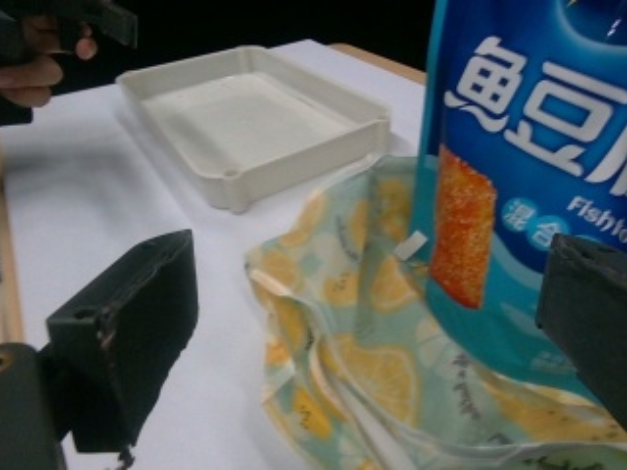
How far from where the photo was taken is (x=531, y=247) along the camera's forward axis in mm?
185

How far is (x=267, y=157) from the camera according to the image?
1.447ft

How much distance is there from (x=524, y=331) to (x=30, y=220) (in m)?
0.40

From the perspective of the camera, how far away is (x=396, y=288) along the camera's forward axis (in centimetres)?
21.7

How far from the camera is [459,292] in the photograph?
23.6 cm

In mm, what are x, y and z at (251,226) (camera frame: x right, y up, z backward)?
(-51, 7, -356)

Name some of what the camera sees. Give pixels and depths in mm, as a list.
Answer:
- orange panel [457, 230]: 226 mm

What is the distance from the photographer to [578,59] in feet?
0.53

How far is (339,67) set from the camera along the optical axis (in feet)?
2.12

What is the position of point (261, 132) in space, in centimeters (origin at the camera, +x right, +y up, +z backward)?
(-5.9, 11.7, -48.8)

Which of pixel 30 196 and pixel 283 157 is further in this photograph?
pixel 30 196

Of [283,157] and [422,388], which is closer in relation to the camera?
[422,388]

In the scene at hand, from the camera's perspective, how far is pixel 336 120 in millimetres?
497

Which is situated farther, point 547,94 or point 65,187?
point 65,187

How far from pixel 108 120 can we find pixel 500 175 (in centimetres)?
50.2

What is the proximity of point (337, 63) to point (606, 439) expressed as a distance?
0.62m

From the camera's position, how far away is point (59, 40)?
1.199 feet

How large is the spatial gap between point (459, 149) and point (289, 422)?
161mm
